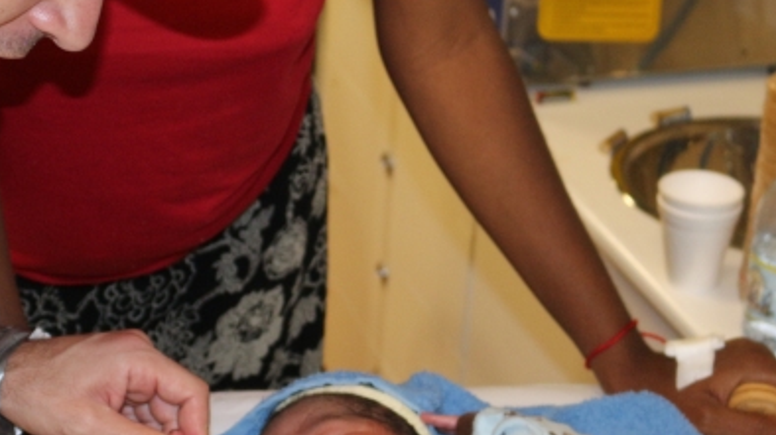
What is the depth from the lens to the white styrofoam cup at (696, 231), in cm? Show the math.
Opposite edges: (699, 169), (699, 294)
Physical span parallel to the image plane ~ 14.7 cm
Apparent span = 294 - 169 = 125 px
Focal length ~ 1410 px
Depth = focal length * physical span / apparent span = 1410 * 14.7 / 125 = 165.8 cm
